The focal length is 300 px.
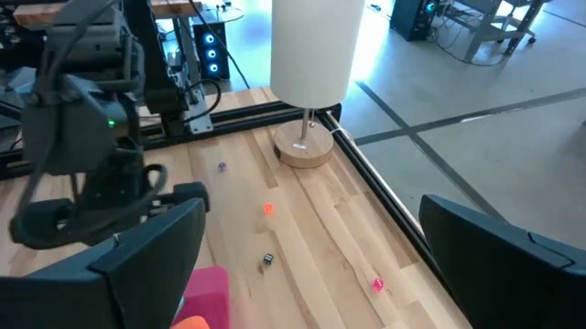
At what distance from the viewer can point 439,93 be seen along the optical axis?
8.485 feet

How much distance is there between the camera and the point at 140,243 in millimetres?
70

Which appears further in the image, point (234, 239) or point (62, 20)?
point (234, 239)

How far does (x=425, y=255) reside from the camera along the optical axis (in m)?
0.528

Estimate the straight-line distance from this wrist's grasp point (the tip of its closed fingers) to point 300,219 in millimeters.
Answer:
480

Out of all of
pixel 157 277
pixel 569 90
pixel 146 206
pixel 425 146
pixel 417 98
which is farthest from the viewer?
pixel 569 90

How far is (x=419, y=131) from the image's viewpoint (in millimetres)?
2191

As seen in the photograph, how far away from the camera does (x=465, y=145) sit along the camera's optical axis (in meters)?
2.099

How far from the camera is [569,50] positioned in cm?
328.2

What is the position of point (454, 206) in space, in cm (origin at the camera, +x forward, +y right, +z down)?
(9.4, 5.2, 1.4)

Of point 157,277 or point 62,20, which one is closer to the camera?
point 157,277

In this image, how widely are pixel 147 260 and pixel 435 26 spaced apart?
13.485 ft

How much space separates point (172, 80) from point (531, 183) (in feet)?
7.134

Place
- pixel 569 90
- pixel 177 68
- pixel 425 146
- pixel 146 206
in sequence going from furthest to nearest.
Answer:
pixel 569 90
pixel 425 146
pixel 177 68
pixel 146 206

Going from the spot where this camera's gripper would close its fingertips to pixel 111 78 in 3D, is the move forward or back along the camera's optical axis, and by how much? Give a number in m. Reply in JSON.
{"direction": "forward", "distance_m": 0.172}

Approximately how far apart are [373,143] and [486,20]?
2.140m

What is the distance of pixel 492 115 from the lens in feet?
7.782

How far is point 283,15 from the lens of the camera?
472 mm

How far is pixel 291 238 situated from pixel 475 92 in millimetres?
2736

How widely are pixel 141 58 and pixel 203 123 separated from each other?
17.09 inches

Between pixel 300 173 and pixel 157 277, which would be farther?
pixel 300 173

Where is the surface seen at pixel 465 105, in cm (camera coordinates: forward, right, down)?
(246.8, 145.1, -47.7)

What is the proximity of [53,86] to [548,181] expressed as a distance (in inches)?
96.75

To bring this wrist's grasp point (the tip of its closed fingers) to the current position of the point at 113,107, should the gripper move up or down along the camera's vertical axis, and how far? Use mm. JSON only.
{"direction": "up", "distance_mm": 67}

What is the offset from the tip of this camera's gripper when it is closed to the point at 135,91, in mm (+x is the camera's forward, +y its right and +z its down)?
(182, -163, -88)

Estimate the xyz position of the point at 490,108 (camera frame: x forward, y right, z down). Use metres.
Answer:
(2.447, 1.645, -0.451)

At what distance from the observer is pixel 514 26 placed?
3252mm
